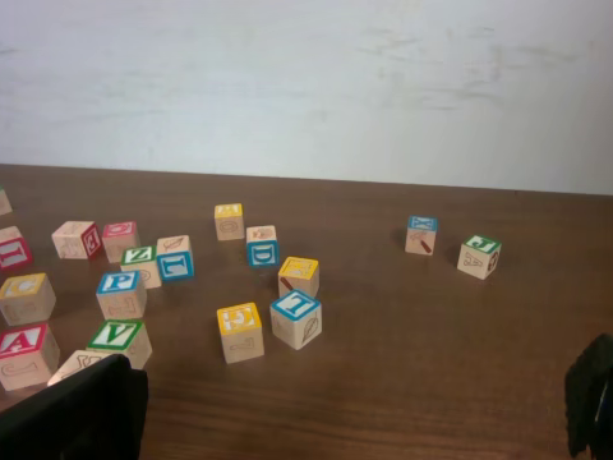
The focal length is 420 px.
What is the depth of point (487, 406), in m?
0.29
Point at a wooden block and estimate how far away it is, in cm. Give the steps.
Location: (296, 308)
Edge pixels: (277, 337), (315, 299)
Size in the image = √((315 - 277)² + (337 - 299)²) = 54 px
True size ≈ 4.5 cm
Distance from the camera = focal length · true size / size in the image = 420 · 4.5 / 54 = 35.0 cm
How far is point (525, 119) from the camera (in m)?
0.57
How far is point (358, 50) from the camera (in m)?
0.55
